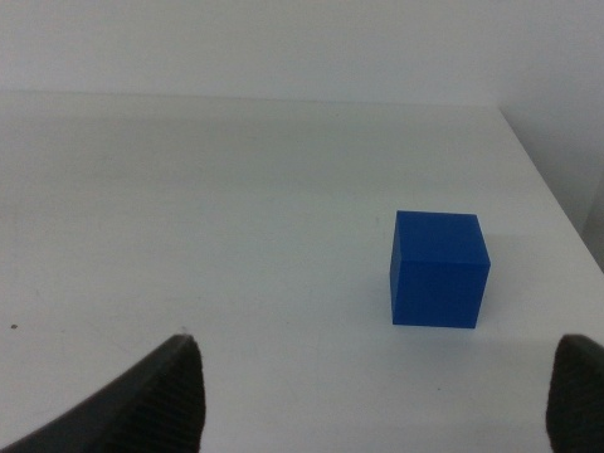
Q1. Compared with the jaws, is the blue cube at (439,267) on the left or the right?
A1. Right

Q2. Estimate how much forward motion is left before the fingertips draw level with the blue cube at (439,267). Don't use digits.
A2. Eighteen centimetres

